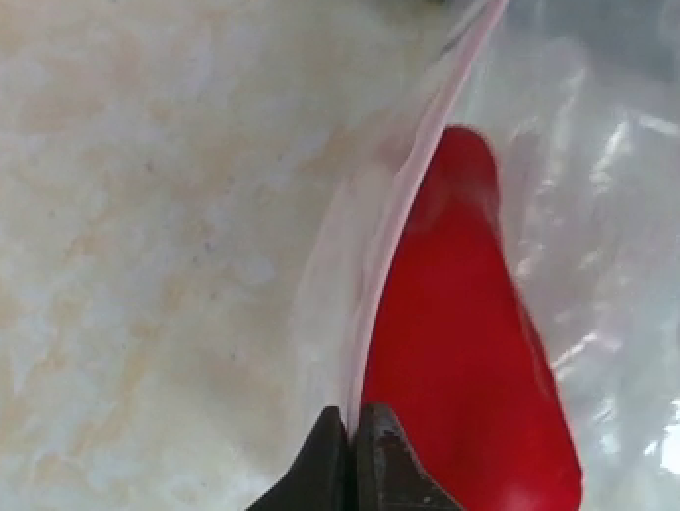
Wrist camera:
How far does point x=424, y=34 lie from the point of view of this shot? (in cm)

That's 36.5 cm.

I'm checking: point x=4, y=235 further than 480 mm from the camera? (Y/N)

N.

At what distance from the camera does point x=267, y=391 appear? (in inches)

I'd say 13.6 in.

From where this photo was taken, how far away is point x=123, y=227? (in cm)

33.8 cm from the camera.

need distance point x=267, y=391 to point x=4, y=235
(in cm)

That's roughly 11.8 cm.

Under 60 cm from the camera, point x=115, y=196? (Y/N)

Y.

